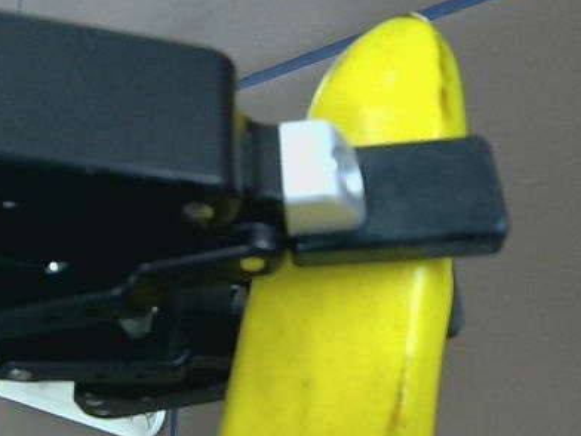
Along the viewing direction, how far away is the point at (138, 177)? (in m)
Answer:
0.089
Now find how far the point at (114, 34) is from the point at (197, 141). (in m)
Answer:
0.019
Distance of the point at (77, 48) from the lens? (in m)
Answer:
0.091
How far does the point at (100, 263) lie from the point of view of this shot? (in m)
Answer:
0.108
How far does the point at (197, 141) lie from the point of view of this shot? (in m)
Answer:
0.094
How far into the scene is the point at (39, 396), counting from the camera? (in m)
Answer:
0.764
